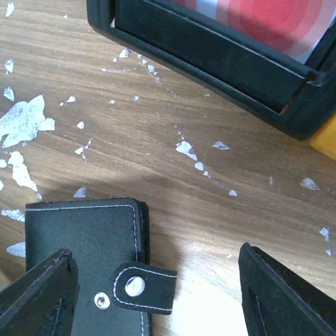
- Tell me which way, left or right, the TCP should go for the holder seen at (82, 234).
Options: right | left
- left
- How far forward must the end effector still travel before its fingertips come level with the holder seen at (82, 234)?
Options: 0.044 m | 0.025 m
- 0.044 m
